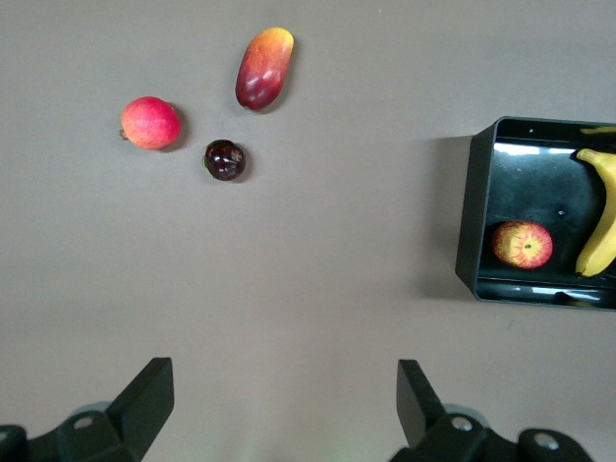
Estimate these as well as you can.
[INFO] the apple located at (x=522, y=244) depth (from camera) (cm): 53
[INFO] the banana located at (x=605, y=232) camera distance (cm): 55
[INFO] the banana located at (x=605, y=232)–the surface at (x=212, y=61) distance (cm): 64
[INFO] camera range to the box located at (x=468, y=232) (cm): 55
